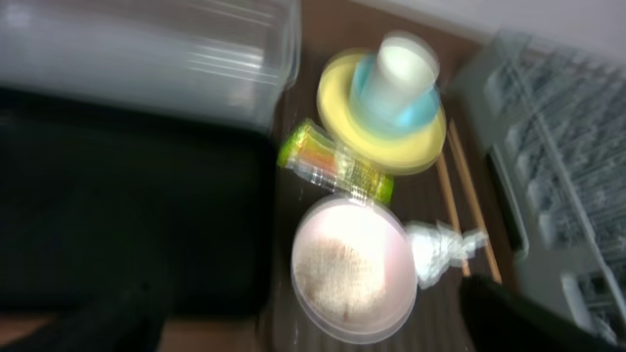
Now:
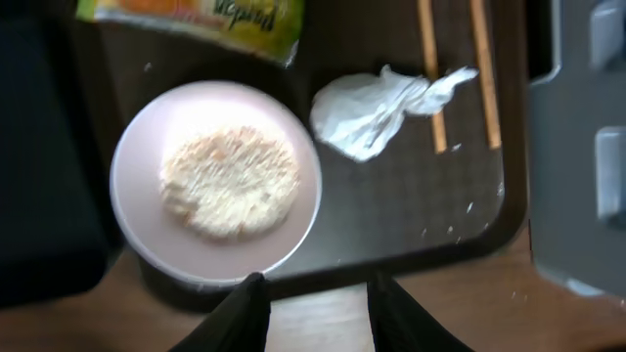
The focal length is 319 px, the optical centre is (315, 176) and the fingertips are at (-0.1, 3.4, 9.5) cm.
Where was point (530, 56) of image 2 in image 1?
[509, 239]
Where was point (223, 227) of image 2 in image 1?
[334, 304]
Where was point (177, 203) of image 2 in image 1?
[309, 278]
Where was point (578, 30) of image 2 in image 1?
[532, 225]
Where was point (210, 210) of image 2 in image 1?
[328, 290]
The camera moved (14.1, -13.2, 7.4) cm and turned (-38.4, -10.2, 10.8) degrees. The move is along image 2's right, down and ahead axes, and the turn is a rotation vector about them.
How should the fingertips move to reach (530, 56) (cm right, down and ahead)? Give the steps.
Same point in image 1: (509, 239)
Lens distortion: small
Without the rotation = (509, 239) rotated by (38.4, 10.2, -10.8) degrees = (628, -57)
Parallax in y = -57 - 56 = -113 px
Pixels from centre = -57 - 176 = -233 px
Depth = (focal length * move down - pixels from centre * move ahead) / parallax = (319 * (-13.2) - (-233) * 7.4) / (-113) = (-4210.8 - (-1724.2)) / (-113) = -2486.6 / (-113) = 22.0 cm
Right of the camera: about 15.1 cm
Down from the camera: about -8.4 cm
From the fingertips = (right, down, depth) - fingertips = (15.1, -8.4, 22.0) - (-0.1, 3.4, 9.5) = (15.2, -11.8, 12.5) cm
Between the fingers? no
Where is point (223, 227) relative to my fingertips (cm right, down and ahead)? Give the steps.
Same point in image 1: (334, 304)
Lens distortion: small
Without the rotation = (334, 304) rotated by (38.4, 10.2, -10.8) degrees = (396, 71)
Parallax in x = 396 - 223 = 173 px
Pixels from centre = 396 - 315 = 81 px
Depth = (focal length * move right - pixels from centre * move ahead) / parallax = (319 * 14.1 - 81 * 7.4) / 173 = (4497.9 - 599.4) / 173 = 3898.5 / 173 = 22.5 cm
Right of the camera = (x - centre x) * depth / focal length = (223 - 315) * 22.5 / 319 = -6.5 cm
Down from the camera = (y - centre y) * depth / focal length = (227 - 176) * 22.5 / 319 = 3.6 cm
From the fingertips = (right, down, depth) - fingertips = (-6.5, 3.6, 22.5) - (-0.1, 3.4, 9.5) = (-6.4, 0.2, 13.0) cm
Between the fingers? no
